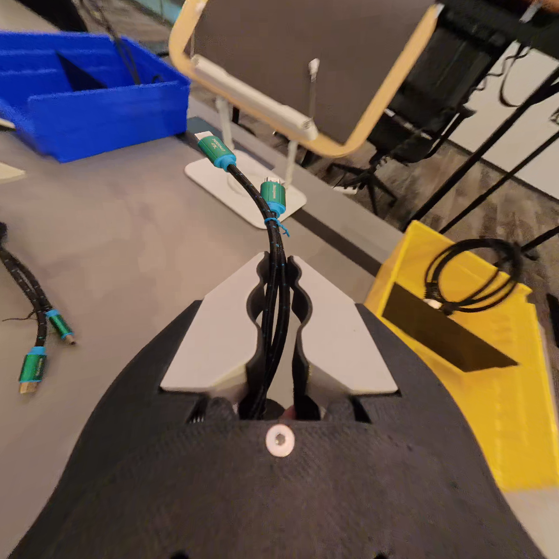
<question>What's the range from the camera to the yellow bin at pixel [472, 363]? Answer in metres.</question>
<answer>0.351</answer>
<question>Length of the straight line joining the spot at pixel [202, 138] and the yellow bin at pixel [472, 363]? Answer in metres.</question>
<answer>0.452</answer>
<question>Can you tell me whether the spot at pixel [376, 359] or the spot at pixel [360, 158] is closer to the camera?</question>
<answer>spot at pixel [376, 359]</answer>
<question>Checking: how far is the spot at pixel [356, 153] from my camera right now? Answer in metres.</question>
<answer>2.499</answer>
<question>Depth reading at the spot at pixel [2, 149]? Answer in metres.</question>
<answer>0.386</answer>
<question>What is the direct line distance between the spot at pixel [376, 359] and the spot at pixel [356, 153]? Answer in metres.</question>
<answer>2.894</answer>
